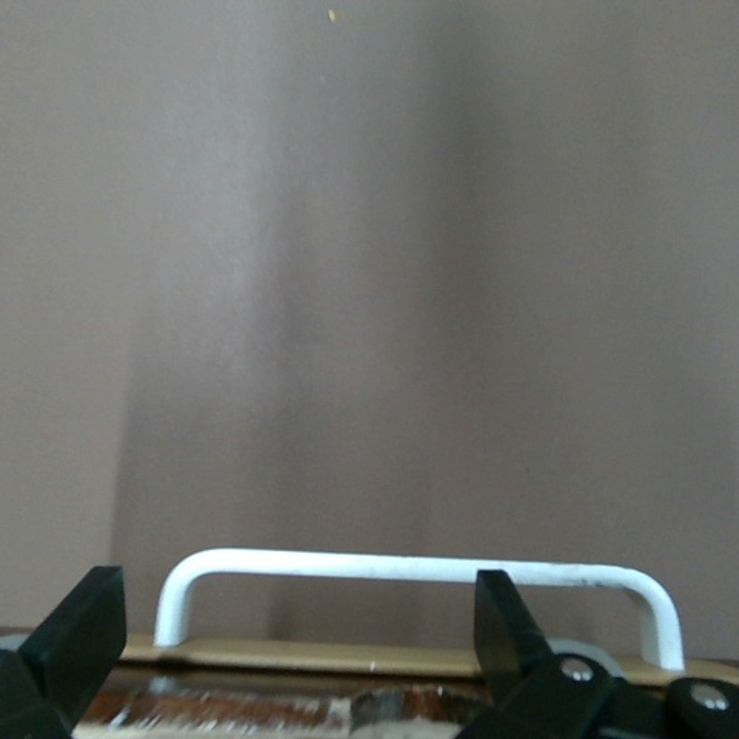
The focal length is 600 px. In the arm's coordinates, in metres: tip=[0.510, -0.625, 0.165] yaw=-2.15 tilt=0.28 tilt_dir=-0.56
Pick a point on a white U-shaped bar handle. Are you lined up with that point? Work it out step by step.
White U-shaped bar handle: at (659, 616)
Where the gripper would land: (322, 545)
Gap right in the image ≈ 0.127 m
Gap up in the image ≈ -0.017 m
Image right, in the arm's axes = (cos(yaw), sin(yaw)) = (cos(-2.15), sin(-2.15)) = (-0.547, -0.837)
Image up, in the arm's axes = (-sin(yaw), cos(yaw)) = (0.837, -0.547)
Move = gap right × image right + gap up × image up = 0.127 × (-0.547, -0.837) + (-0.017) × (0.837, -0.547) = (-0.084, -0.097) m
Goal = tip + move = (0.510, -0.625) + (-0.084, -0.097) = (0.426, -0.722) m
Length of the move = √((-0.084)² + (-0.097)²) = 0.128 m
Lined up (within 0.02 m)? 0.128 ≥ 0.02, so no
